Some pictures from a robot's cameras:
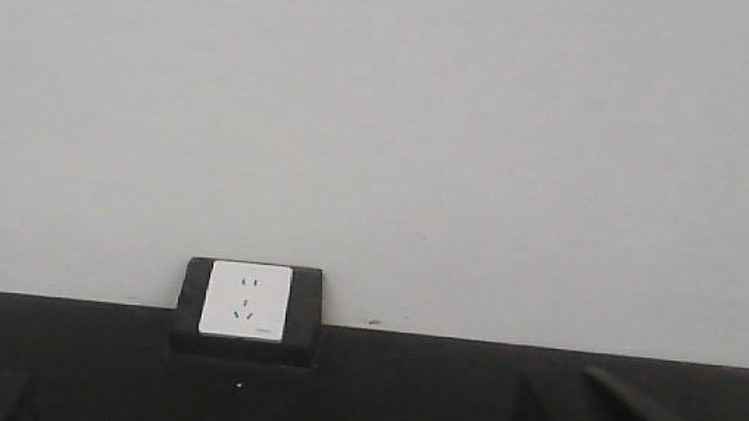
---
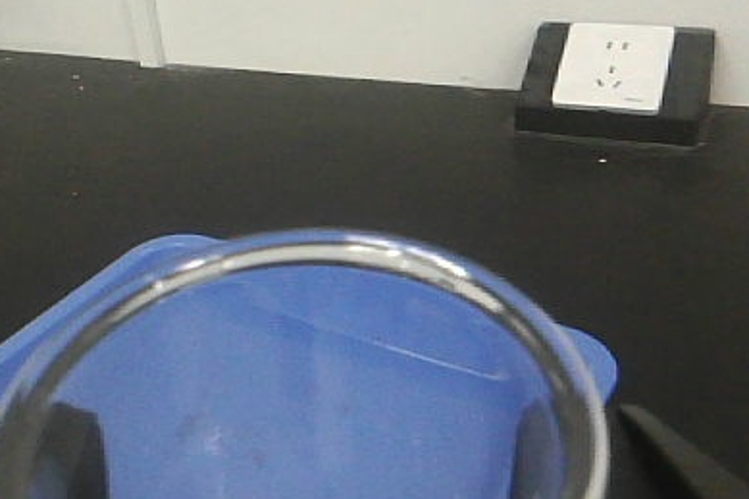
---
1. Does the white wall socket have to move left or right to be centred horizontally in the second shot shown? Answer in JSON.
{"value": "left"}
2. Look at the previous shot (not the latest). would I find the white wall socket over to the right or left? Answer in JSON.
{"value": "left"}
